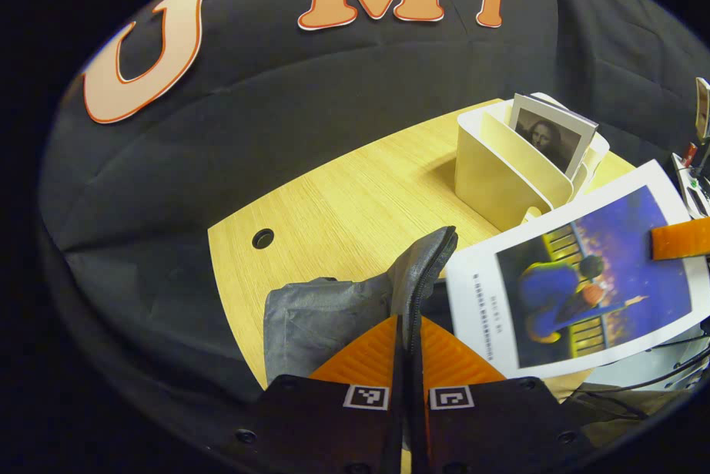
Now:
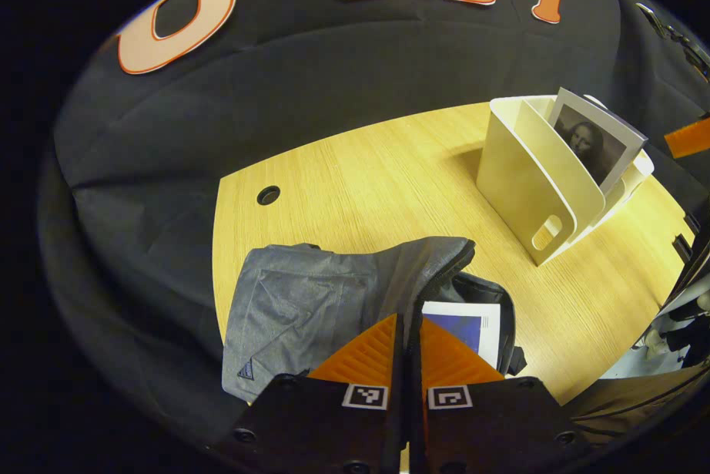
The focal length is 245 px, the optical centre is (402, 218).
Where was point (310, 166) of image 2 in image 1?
[297, 203]
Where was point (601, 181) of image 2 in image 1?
[565, 169]
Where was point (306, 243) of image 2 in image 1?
[321, 277]
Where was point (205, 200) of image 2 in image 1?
[197, 252]
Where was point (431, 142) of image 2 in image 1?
[405, 162]
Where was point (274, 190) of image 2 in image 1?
[267, 233]
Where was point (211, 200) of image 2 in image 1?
[204, 252]
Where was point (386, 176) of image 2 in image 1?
[373, 201]
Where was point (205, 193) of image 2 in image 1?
[195, 246]
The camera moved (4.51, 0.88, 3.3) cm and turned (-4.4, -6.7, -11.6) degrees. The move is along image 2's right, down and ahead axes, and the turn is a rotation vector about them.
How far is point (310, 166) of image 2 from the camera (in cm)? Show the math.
Same point in image 1: (297, 203)
Lens distortion: too large to triangulate
Depth by eye: about 52.4 cm
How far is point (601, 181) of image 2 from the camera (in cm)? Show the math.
Same point in image 1: (565, 169)
Lens distortion: too large to triangulate
Depth by eye: about 30.3 cm
